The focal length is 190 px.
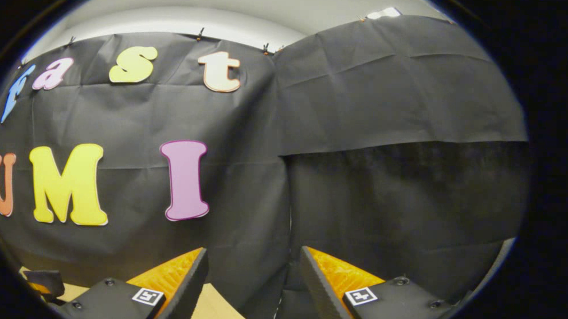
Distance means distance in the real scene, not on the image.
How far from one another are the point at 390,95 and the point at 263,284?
1.185m

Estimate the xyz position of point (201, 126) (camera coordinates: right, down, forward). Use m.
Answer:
(-0.346, -0.175, 0.754)

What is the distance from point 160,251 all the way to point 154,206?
0.216 m

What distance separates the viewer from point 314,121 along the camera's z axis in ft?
2.806

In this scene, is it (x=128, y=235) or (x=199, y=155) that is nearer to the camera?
(x=128, y=235)

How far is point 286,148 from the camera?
3.238ft

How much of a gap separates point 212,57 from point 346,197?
3.474 ft

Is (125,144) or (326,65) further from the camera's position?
(326,65)

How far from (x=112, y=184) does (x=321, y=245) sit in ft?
3.187

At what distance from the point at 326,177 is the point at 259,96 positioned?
0.603 metres

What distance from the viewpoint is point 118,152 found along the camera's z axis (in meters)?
0.510

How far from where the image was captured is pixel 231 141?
0.843 meters

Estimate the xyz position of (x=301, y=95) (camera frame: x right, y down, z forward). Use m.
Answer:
(0.099, -0.375, 0.923)

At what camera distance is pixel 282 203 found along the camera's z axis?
0.958 metres

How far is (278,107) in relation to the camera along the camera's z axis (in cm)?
104.3

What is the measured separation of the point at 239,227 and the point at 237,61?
1039 mm

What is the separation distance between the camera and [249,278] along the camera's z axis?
78.2cm

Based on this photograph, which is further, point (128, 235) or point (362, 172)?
point (362, 172)

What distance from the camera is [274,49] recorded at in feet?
3.838

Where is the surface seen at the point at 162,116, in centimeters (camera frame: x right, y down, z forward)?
(-48.9, -22.8, 65.7)

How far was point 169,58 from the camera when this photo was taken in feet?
2.327
